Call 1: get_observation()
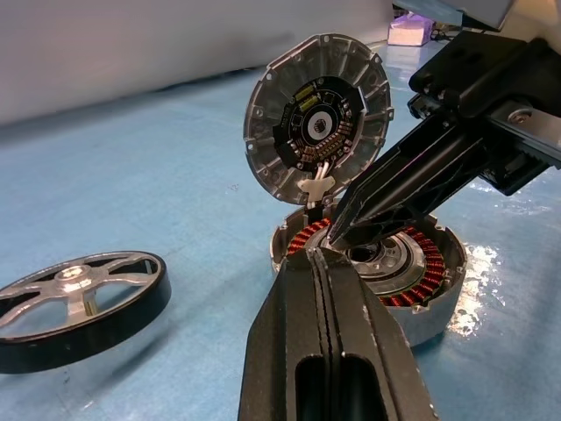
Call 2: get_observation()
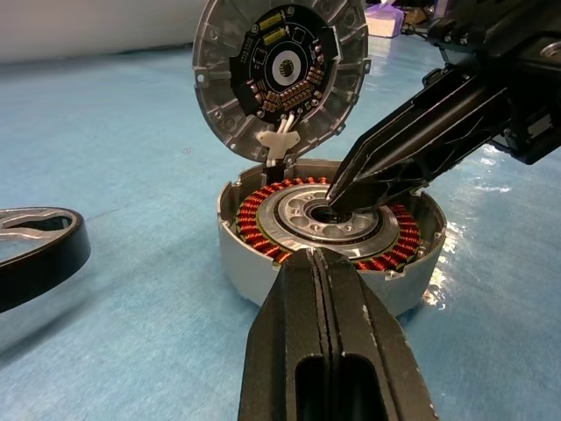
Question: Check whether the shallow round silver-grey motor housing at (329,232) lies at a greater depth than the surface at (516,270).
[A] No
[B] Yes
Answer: [A]

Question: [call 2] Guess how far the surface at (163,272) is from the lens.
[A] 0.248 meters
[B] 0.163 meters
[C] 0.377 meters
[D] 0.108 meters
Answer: [B]

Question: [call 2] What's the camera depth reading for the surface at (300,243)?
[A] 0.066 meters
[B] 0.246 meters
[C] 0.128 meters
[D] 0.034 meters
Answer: [C]

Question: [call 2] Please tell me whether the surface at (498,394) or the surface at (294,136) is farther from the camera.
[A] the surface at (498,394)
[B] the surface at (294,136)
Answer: [B]

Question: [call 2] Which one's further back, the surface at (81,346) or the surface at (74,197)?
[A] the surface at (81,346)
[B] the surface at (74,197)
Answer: [B]

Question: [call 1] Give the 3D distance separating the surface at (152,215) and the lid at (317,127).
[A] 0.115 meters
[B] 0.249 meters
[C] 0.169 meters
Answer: [C]

